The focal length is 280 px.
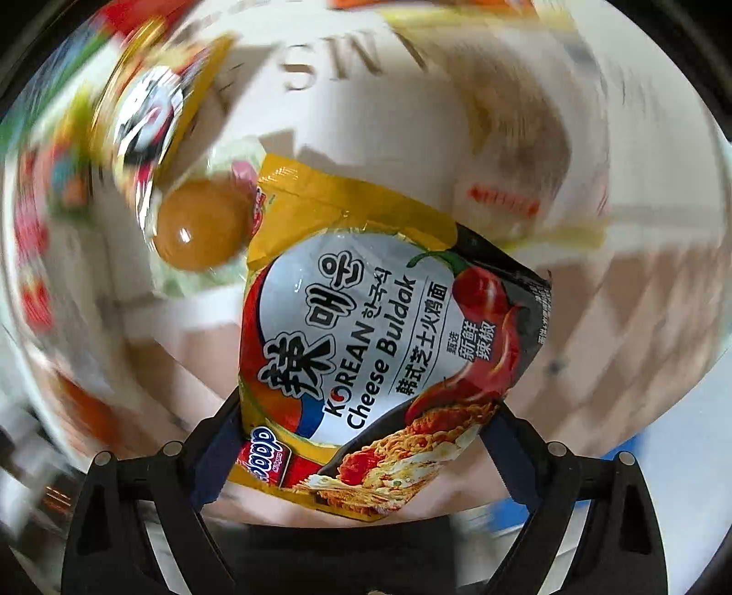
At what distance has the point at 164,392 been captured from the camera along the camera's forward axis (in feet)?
0.488

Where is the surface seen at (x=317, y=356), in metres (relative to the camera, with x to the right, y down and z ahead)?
(-0.012, 0.012, 0.076)

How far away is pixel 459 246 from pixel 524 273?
0.024 metres

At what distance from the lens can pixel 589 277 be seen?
0.130 meters

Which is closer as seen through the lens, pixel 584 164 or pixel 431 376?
pixel 431 376

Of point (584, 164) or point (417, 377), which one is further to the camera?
point (584, 164)

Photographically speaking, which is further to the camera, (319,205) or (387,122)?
(387,122)

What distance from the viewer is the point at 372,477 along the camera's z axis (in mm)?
88

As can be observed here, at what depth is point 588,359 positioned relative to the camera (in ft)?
0.495

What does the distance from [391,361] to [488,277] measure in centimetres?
3.7

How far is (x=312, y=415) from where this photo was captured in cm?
8.0

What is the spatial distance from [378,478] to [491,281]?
3.01 inches

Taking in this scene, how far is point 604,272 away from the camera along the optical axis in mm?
129

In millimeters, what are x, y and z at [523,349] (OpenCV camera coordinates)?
(50, 12, 78)

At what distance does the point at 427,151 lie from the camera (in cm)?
10.2

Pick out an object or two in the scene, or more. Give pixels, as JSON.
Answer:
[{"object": "noodle packet", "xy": [384, 338]}]

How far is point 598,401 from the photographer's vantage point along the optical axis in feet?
0.548
